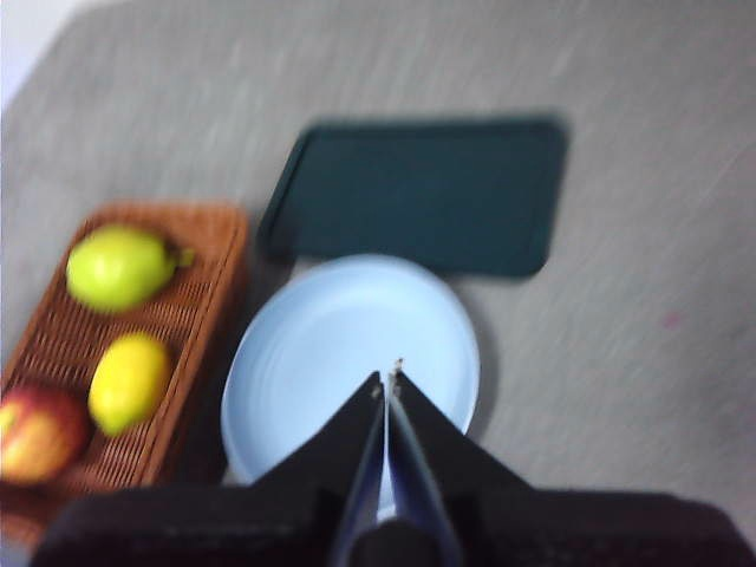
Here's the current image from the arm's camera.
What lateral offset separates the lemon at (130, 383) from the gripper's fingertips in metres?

0.201 left

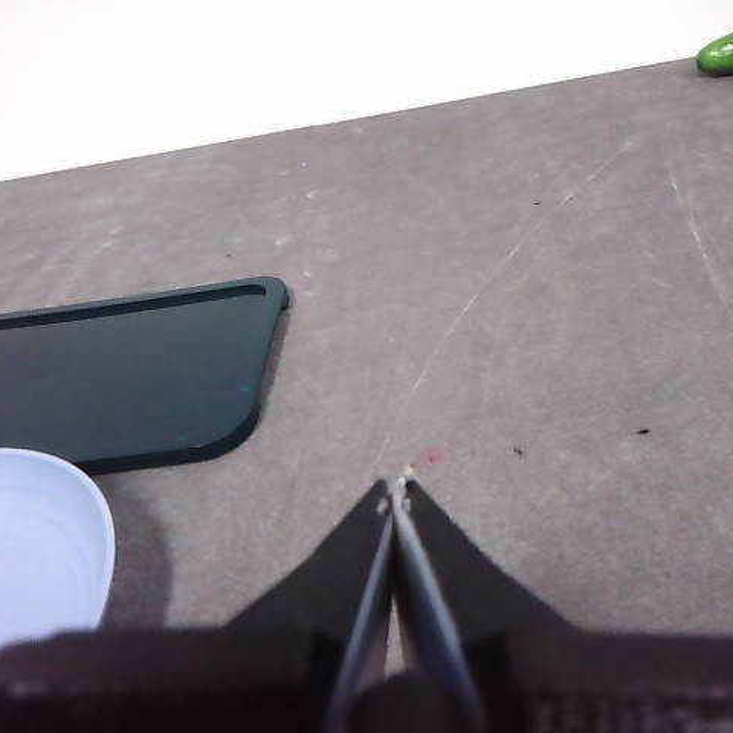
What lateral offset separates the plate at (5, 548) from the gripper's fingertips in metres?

0.167 left

